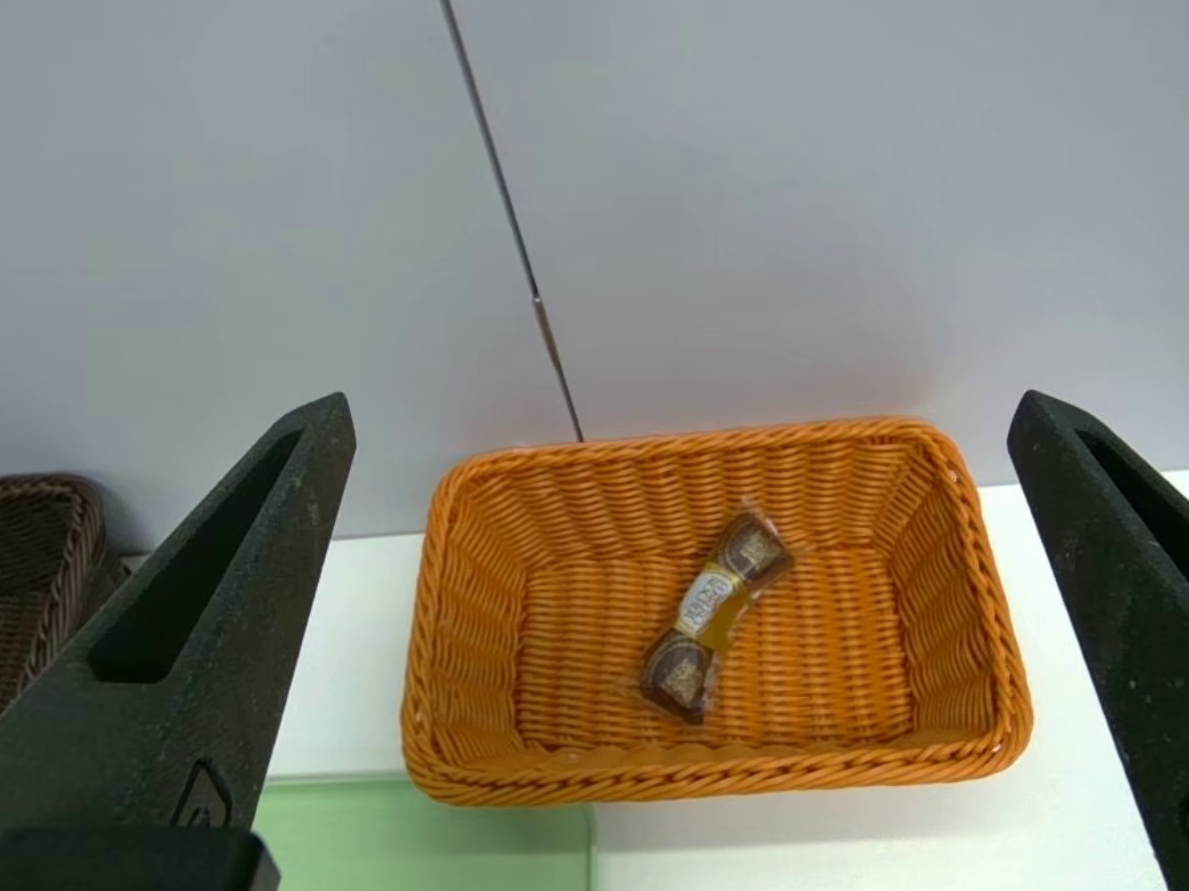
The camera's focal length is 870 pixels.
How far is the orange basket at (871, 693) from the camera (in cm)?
43.6
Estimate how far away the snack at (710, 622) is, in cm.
48.2
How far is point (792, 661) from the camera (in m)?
0.490
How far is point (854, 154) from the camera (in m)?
0.354
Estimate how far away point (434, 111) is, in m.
0.337
